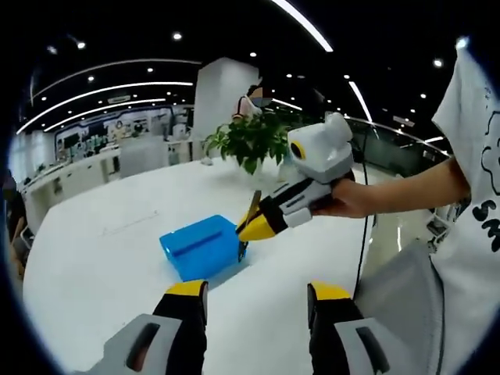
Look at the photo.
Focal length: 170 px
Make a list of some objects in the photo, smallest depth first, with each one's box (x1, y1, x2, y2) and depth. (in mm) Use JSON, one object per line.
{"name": "green potted plant", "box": [205, 112, 289, 175], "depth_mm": 623}
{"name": "gray chair", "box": [120, 135, 166, 178], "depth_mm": 1148}
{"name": "white pillar", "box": [193, 58, 259, 140], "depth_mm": 2075}

